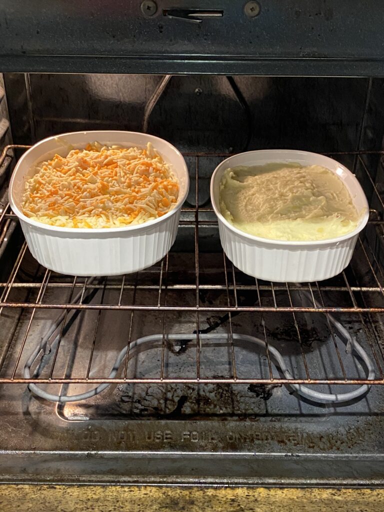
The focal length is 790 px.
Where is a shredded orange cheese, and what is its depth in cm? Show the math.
Location: (100, 188)
Edges: (25, 194), (177, 180)
Size in the image = √((177 - 25)² + (194 - 180)²) = 153 px
Real size ≈ 17.9 cm
Distance from the camera = focal length × real size / size in the image = 790 × 17.9 / 153 = 92.4 cm
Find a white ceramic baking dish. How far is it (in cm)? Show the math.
Location: (98, 241)
Edges: (11, 206), (178, 222)
Size in the image = √((178 - 11)² + (222 - 206)²) = 168 px
Real size ≈ 19.0 cm
Distance from the camera = focal length × real size / size in the image = 790 × 19.0 / 168 = 89.3 cm
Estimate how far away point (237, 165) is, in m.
1.02
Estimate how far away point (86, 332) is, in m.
1.03
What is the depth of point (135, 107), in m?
1.05
